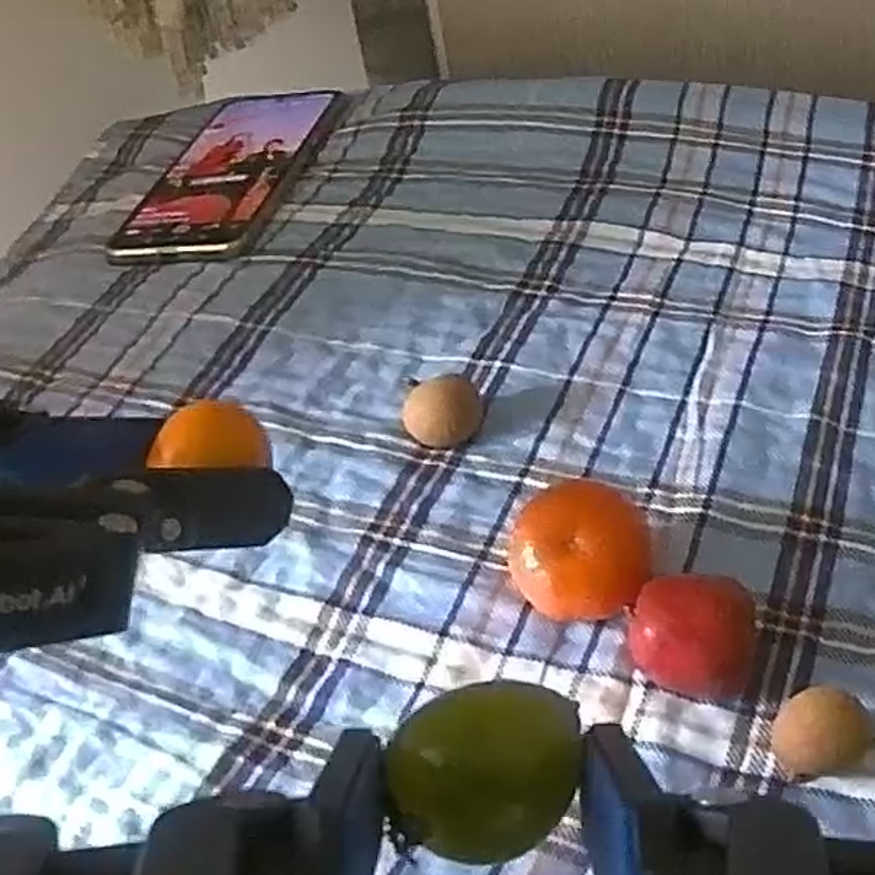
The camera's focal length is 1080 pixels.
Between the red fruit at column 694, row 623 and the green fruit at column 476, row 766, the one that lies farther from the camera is the red fruit.
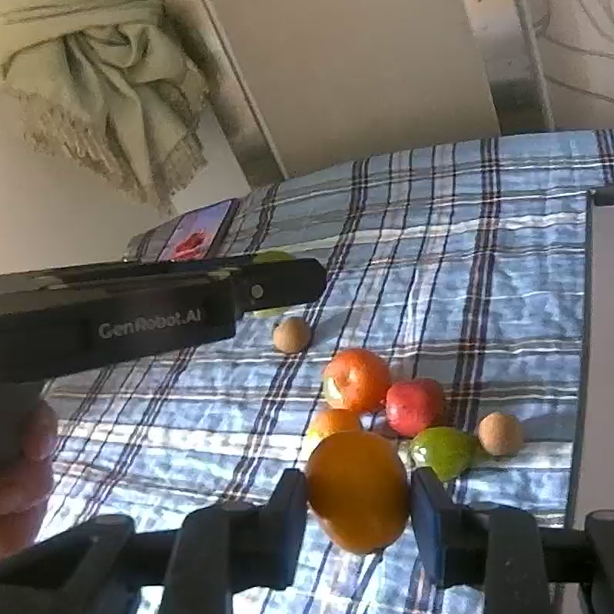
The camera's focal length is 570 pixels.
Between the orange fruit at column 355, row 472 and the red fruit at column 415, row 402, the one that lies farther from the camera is the red fruit.
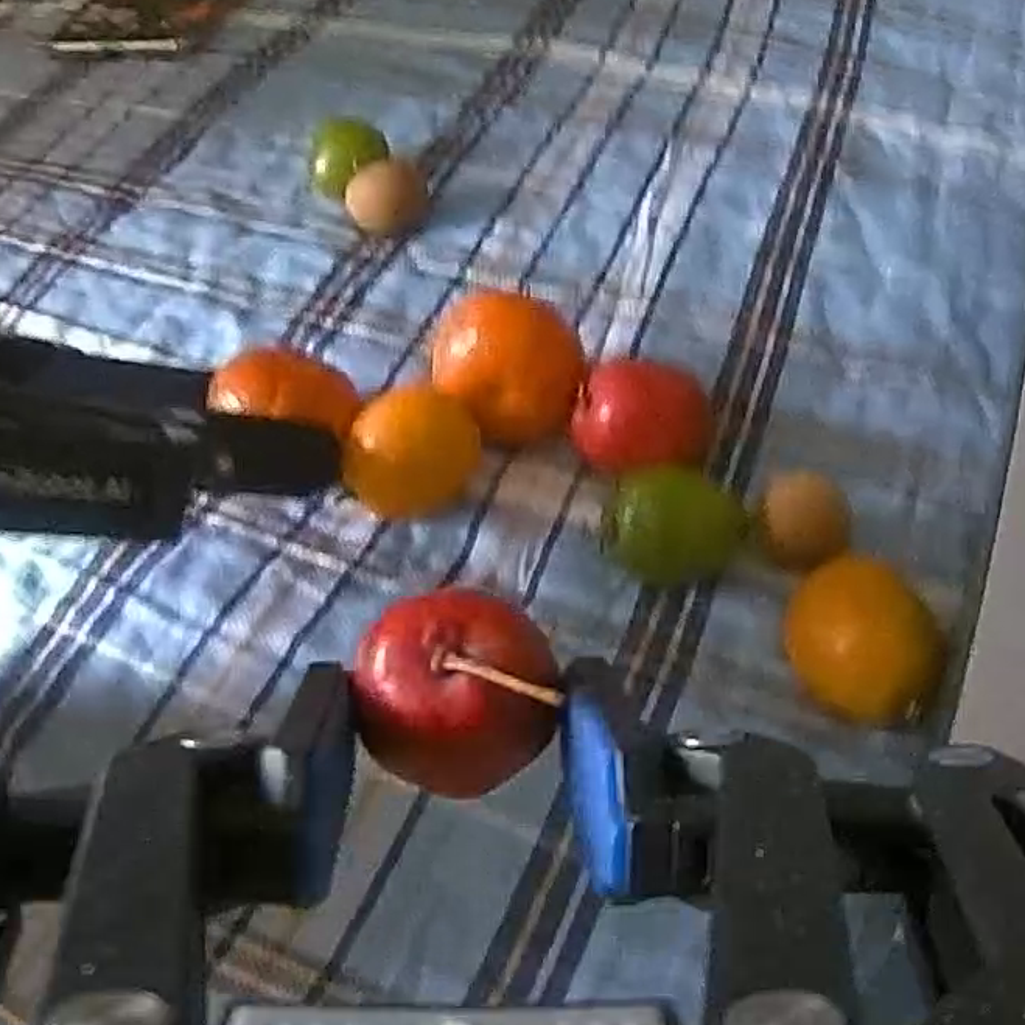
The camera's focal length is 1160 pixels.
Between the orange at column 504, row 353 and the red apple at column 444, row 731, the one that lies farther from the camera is the orange.
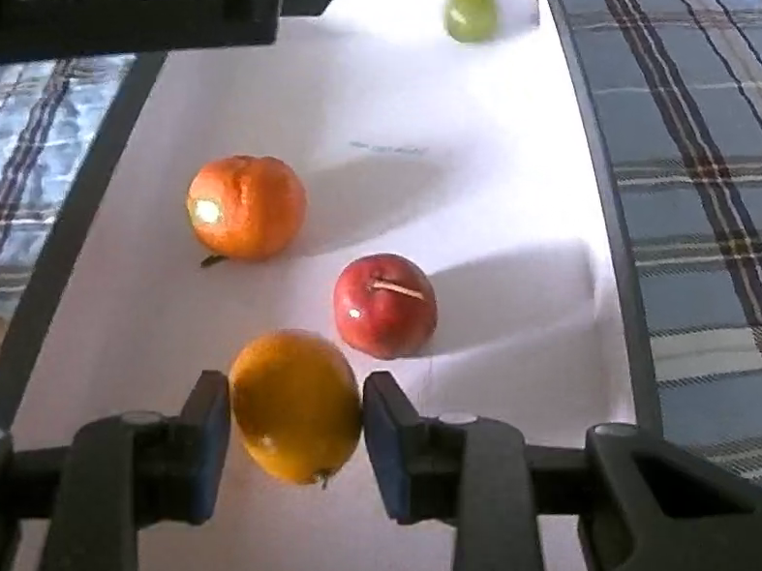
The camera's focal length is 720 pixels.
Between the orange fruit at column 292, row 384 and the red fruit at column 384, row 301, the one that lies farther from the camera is the red fruit.
